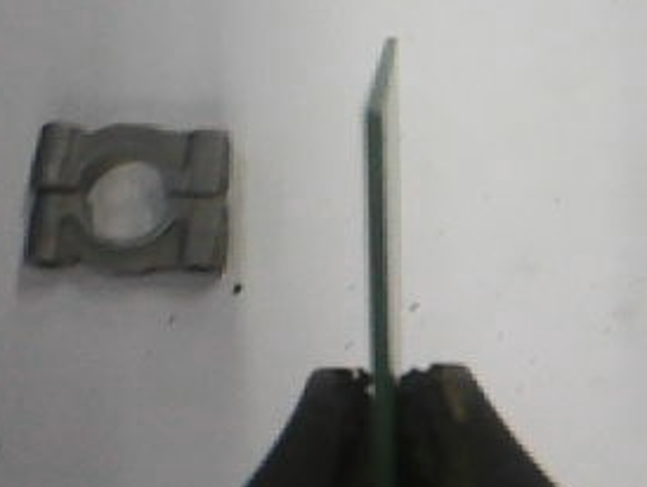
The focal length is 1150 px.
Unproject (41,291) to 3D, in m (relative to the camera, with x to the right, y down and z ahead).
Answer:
(-0.076, 0.013, 0.318)

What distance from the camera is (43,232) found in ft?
1.017

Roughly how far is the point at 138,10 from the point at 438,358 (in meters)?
0.134

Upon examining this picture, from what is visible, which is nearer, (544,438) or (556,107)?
(544,438)

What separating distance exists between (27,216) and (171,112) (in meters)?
0.049

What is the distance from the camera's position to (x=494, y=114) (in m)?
0.321

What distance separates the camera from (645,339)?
11.84 inches

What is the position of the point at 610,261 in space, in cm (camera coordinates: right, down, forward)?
(7.7, 0.5, 30.7)

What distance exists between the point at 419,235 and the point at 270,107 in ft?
0.186

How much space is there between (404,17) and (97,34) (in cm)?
8.9

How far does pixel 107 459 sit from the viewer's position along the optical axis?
304mm

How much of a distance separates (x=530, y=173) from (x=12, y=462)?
0.511ft

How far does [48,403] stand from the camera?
309mm

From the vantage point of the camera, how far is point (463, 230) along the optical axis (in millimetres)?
313

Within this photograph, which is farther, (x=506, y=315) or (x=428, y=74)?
(x=428, y=74)

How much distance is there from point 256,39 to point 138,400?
107mm

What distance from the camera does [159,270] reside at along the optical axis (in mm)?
311

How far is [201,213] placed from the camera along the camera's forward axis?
307mm

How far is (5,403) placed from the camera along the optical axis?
1.019ft

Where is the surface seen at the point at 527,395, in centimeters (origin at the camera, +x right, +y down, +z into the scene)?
(5.3, 3.9, 29.9)
